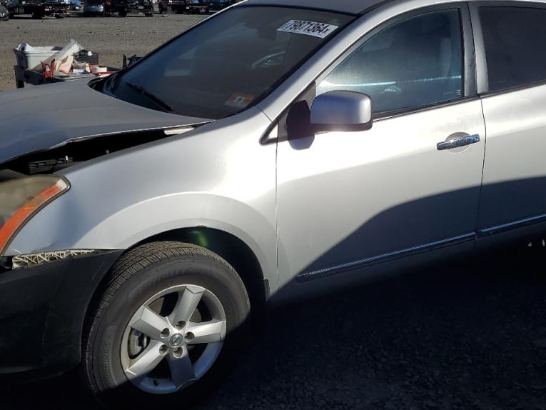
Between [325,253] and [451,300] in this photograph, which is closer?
[325,253]

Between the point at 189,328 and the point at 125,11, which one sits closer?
the point at 189,328

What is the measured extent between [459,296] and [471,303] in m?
0.10

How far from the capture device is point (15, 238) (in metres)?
2.44

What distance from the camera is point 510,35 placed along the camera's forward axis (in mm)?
3670

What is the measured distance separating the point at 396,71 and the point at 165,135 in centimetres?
116

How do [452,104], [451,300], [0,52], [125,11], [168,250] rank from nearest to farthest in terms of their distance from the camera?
[168,250], [452,104], [451,300], [0,52], [125,11]

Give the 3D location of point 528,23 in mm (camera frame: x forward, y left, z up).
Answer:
(3763, -1402, 997)

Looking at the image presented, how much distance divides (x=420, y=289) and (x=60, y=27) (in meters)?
31.0

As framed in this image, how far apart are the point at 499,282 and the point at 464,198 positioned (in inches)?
45.4

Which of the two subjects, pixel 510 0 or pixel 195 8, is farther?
pixel 195 8

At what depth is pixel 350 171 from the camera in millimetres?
3028

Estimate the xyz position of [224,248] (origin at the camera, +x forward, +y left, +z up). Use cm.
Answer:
(293, 21, -18)

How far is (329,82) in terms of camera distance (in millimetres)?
3058

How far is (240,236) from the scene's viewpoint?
9.27 ft

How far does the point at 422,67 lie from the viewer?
3.36 meters

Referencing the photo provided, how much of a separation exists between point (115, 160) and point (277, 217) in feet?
2.33

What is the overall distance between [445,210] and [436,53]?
782 mm

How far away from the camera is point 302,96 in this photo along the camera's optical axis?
2964 millimetres

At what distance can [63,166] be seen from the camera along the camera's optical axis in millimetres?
2808

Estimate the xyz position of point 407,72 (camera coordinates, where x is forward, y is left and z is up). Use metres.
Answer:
(3.31, -0.65, 0.64)

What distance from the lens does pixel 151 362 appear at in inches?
109

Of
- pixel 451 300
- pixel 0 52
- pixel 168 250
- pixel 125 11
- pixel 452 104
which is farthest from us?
pixel 125 11
